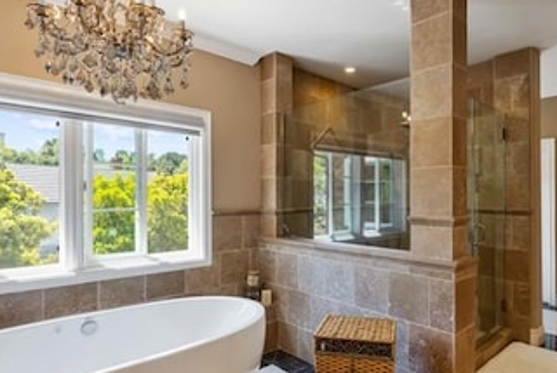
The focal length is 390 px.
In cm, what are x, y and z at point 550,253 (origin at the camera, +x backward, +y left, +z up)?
(-376, -298, -73)

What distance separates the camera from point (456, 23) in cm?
196

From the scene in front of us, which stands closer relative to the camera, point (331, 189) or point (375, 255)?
point (375, 255)

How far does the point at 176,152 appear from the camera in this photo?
3.03m

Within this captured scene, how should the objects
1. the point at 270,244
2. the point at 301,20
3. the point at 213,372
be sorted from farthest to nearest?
the point at 270,244, the point at 301,20, the point at 213,372

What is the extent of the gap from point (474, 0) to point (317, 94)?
1.71 metres

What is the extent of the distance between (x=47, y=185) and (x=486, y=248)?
3079 millimetres

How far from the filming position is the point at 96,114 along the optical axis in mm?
2561

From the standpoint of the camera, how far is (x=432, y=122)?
2.01 meters

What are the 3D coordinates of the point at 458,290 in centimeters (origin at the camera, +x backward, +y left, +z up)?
(-192, -98, -55)

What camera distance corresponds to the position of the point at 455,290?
6.22 ft

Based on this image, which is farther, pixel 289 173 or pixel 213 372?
pixel 289 173

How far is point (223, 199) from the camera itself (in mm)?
3138

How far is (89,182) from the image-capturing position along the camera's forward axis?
2679 millimetres

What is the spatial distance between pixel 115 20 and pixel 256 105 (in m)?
1.73

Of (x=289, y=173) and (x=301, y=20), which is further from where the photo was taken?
(x=289, y=173)

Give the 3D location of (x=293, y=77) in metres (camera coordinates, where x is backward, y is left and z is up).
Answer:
(-3.44, -0.18, 0.95)

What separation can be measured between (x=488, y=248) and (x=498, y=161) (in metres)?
0.72

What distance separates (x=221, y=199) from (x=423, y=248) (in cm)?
165

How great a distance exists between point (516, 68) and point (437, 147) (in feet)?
5.21

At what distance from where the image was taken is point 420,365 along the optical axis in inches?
80.7

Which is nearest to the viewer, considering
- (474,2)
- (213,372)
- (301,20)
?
(213,372)

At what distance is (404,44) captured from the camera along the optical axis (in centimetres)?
289
